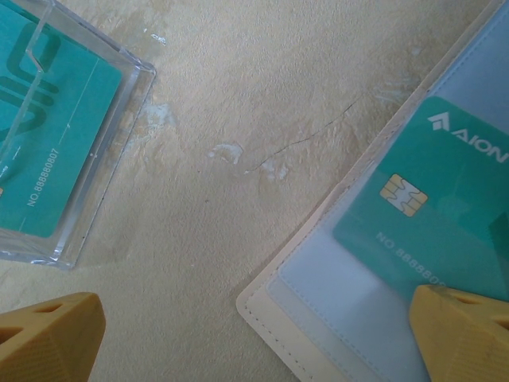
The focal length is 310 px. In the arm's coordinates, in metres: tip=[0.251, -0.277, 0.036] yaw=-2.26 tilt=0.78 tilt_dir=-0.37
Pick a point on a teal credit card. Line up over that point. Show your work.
Teal credit card: at (445, 207)
Where the gripper would land: (270, 298)
Offset right in the picture ≈ 0.057 m
Offset up in the picture ≈ 0.028 m
Picture right, in the arm's axes = (cos(yaw), sin(yaw)) = (cos(-2.26), sin(-2.26)) = (-0.636, -0.772)
Picture up, in the arm's axes = (-sin(yaw), cos(yaw)) = (0.772, -0.636)
Move = offset right · picture right + offset up · picture up = 0.057 · (-0.636, -0.772) + 0.028 · (0.772, -0.636) = (-0.015, -0.062) m
Goal = tip + move = (0.251, -0.277) + (-0.015, -0.062) = (0.236, -0.339) m
Length of the move = √((-0.015)² + (-0.062)²) = 0.064 m
Lined up before moving (within 0.02 m)? 0.064 ≥ 0.02, so no
